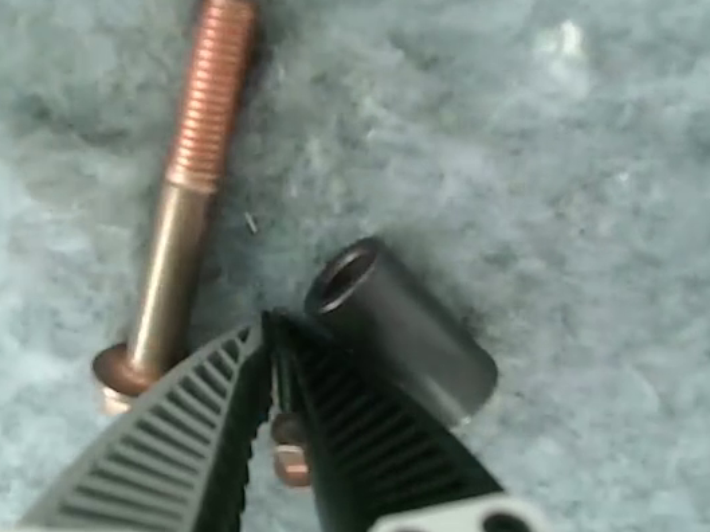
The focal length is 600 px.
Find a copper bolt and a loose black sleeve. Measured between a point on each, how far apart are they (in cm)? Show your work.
Copper bolt: at (180, 203), depth ≈ 10.1 cm
Loose black sleeve: at (400, 328), depth ≈ 10.5 cm
Difference in the image plane ≈ 4.3 cm
Depth difference = 10.5 − 10.1 = 0.4 cm
Straight-line distance = √(difference in the image plane² + depth difference²) = √(4.3² + 0.4²) = 4.3 cm
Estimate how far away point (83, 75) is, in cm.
9.8
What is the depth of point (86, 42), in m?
0.096
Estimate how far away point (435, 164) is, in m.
0.104
